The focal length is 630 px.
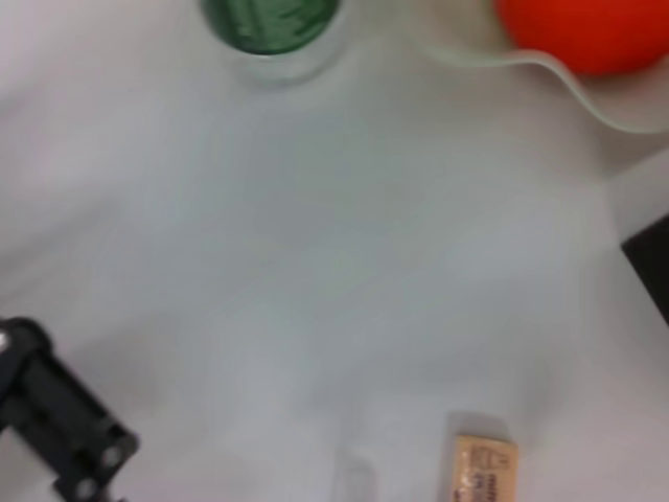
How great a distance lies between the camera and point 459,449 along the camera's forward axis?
0.227 meters

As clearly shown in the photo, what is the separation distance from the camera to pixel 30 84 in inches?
11.26

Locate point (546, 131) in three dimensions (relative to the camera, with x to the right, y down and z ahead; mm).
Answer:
(85, -50, 264)

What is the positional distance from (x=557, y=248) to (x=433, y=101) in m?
0.080

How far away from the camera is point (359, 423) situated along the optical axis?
0.796ft

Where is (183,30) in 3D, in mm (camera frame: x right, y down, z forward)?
(-71, -100, 287)

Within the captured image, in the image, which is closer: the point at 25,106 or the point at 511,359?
the point at 511,359

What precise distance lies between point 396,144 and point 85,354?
0.503 feet

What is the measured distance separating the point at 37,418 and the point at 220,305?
0.336ft

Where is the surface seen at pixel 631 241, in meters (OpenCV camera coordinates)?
(0.110, -0.004, 0.242)

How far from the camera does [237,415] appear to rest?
24.7 centimetres

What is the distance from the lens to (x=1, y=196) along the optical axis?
0.901ft

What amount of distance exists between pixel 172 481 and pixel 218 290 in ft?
0.245

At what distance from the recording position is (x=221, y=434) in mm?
245

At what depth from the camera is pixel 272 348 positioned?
0.825ft

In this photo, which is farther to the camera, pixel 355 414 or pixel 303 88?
pixel 303 88

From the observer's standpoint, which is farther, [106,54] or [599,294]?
[106,54]

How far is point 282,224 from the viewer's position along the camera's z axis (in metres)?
0.263

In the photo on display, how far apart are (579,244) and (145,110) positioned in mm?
191

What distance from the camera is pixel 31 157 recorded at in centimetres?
27.8

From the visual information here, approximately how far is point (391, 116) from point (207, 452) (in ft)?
0.509
